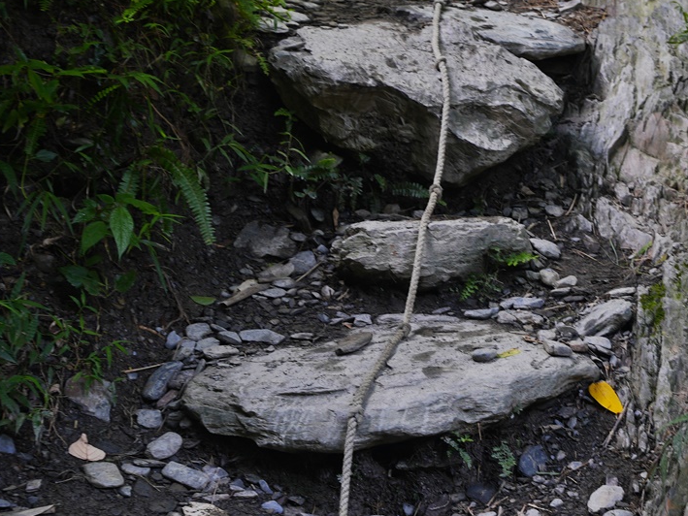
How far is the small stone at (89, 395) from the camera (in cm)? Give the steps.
Endpoints: (63, 390), (112, 402)
Physical size ≈ 16.9 cm
Size in pixels = √((112 − 63)² + (402 − 390)²) = 50 px
Focal length ≈ 870 px
Depth = focal length × physical size / size in pixels = 870 × 16.9 / 50 = 294.1 cm
